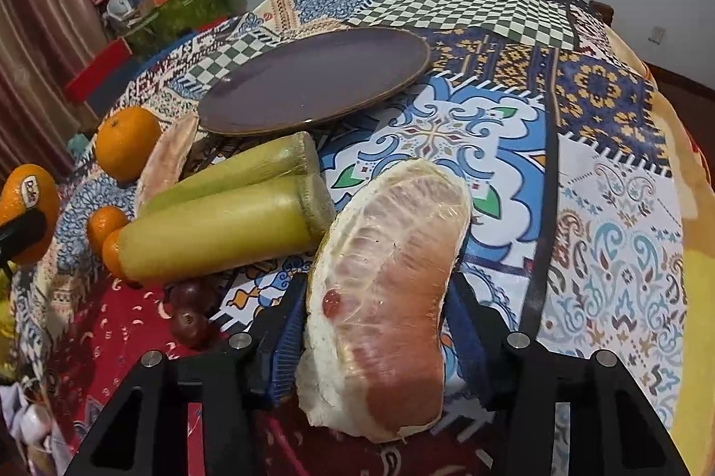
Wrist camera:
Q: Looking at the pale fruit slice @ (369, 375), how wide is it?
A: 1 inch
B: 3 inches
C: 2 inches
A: C
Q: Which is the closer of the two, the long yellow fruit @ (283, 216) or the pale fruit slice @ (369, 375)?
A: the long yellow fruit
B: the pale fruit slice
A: B
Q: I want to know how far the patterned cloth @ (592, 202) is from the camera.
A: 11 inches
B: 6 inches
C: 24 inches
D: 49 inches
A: B
